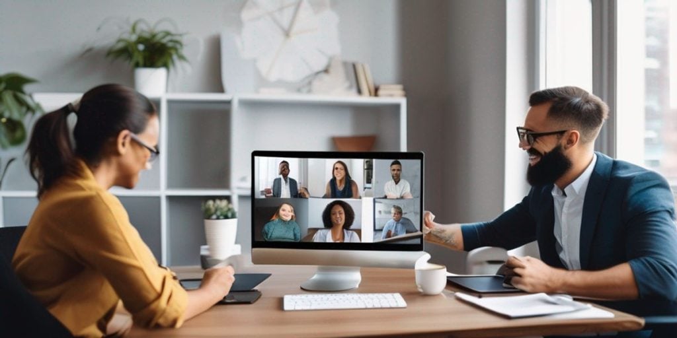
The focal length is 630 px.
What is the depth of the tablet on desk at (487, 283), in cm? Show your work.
Edge pixels: (447, 277), (519, 291)
Actual size ≈ 22.2 cm
Size in pixels = √((519 - 447)² + (291 - 277)²) = 73 px
Depth = focal length × actual size / size in pixels = 630 × 22.2 / 73 = 191.6 cm
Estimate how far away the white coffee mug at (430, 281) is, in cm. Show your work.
Edge pixels: (430, 263), (430, 295)
Actual size ≈ 9.3 cm
Size in pixels = 295 - 263 = 32 px
Depth = focal length × actual size / size in pixels = 630 × 9.3 / 32 = 183.1 cm
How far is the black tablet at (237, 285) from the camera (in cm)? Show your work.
Edge pixels: (178, 281), (269, 277)
Actual size ≈ 28.4 cm
Size in pixels = √((269 - 178)² + (281 - 277)²) = 91 px
Depth = focal length × actual size / size in pixels = 630 × 28.4 / 91 = 196.6 cm
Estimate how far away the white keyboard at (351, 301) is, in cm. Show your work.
Edge pixels: (281, 302), (404, 300)
Actual size ≈ 33.6 cm
Size in pixels = √((404 - 281)² + (302 - 300)²) = 123 px
Depth = focal length × actual size / size in pixels = 630 × 33.6 / 123 = 172.1 cm
